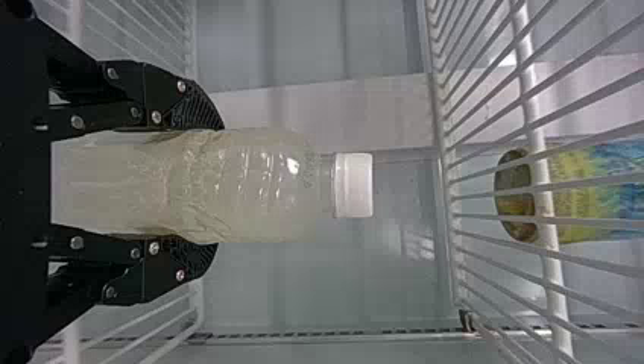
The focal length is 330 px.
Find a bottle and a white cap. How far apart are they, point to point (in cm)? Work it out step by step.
Bottle: at (227, 185), depth ≈ 14.1 cm
White cap: at (354, 163), depth ≈ 14.7 cm
Gap across the image ≈ 5.6 cm
Depth gap = 14.7 − 14.1 = 0.6 cm
Total distance = √(gap across the image² + depth gap²) = √(5.6² + 0.6²) = 5.6 cm
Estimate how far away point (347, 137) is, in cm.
36.6
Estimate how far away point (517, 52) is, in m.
0.189
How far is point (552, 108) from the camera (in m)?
0.348
